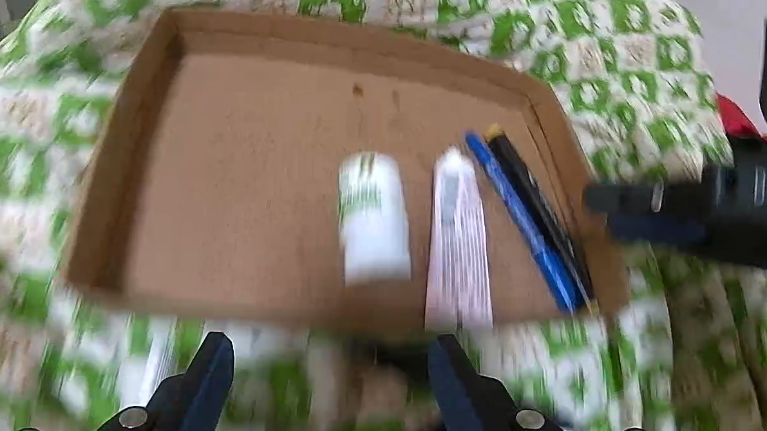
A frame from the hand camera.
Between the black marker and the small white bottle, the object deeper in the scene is the black marker.
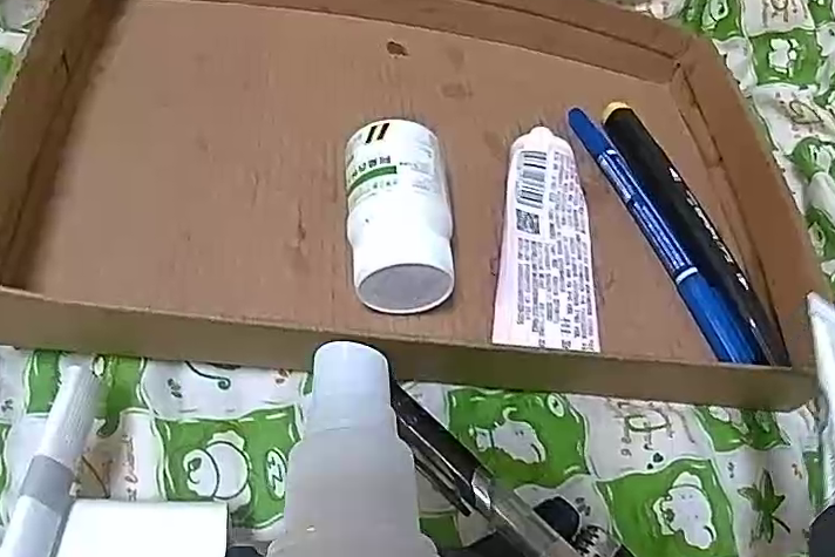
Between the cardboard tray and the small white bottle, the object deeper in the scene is the cardboard tray.
